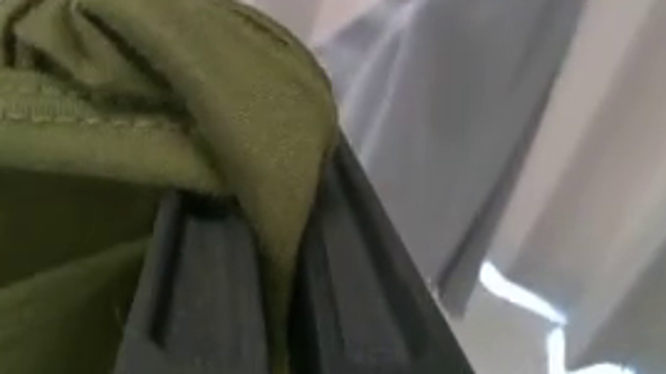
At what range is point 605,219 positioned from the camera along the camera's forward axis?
55.22 inches

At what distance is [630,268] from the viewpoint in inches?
52.88

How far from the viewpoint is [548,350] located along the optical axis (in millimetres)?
1492

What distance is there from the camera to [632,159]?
1.32 metres

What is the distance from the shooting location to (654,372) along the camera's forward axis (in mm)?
1422

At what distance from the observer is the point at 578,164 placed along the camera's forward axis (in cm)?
138.0

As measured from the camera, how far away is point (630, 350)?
4.673 ft
